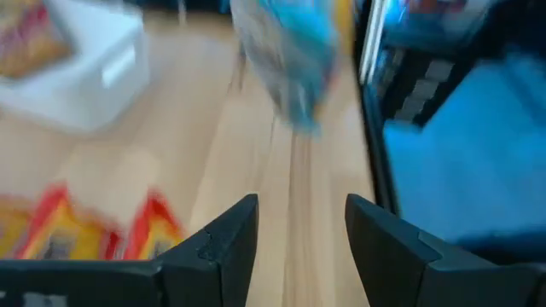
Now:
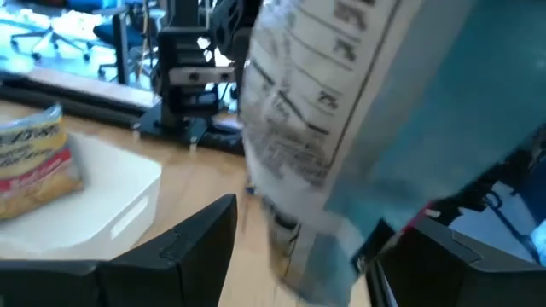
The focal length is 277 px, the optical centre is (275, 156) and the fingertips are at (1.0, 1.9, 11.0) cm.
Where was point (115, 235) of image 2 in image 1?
[108, 82]
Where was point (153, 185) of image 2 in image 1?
[134, 35]
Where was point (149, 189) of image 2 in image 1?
[132, 39]
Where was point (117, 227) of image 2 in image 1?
[107, 71]
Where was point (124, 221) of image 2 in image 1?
[113, 65]
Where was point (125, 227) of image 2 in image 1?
[117, 73]
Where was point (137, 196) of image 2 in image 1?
[119, 40]
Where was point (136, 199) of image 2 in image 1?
[119, 44]
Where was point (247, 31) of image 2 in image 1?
out of view
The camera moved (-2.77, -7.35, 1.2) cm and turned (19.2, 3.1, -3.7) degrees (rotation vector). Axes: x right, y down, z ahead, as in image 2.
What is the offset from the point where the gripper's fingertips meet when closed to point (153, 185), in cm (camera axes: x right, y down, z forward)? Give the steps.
Match in image 1: (134, 35)
Lens distortion: small
Without the rotation = (134, 35) rotated by (-19.2, -3.1, 3.7) degrees = (133, 124)
Shift in y = 124 - 185 = -61 px
Pixels from centre = 124 - 156 = -32 px
Depth = (focal length * move down - pixels from centre * move ahead) / shift = (277 * (-7.35) - (-32) * 1.2) / (-61) = (-2035.95 - (-38.4)) / (-61) = -1997.55 / (-61) = 32.7 cm
Right of the camera: about -14.6 cm
Down from the camera: about 3.5 cm
Offset = (right, down, depth) - fingertips = (-14.6, 3.5, 32.7) - (1.0, 1.9, 11.0) = (-15.6, 1.6, 21.7) cm
Between the fingers? no
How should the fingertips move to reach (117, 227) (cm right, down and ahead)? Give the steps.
Match in image 1: (107, 71)
Lens distortion: small
Without the rotation = (107, 71) rotated by (-19.2, -3.1, 3.7) degrees = (98, 154)
Shift in y = 154 - 227 = -73 px
Pixels from centre = 154 - 156 = -2 px
Depth = (focal length * move down - pixels from centre * move ahead) / shift = (277 * (-7.35) - (-2) * 1.2) / (-73) = (-2035.95 - (-2.4)) / (-73) = -2033.55 / (-73) = 27.9 cm
Right of the camera: about -16.1 cm
Down from the camera: about 7.2 cm
Offset = (right, down, depth) - fingertips = (-16.1, 7.2, 27.9) - (1.0, 1.9, 11.0) = (-17.1, 5.3, 16.9) cm
Between the fingers? no
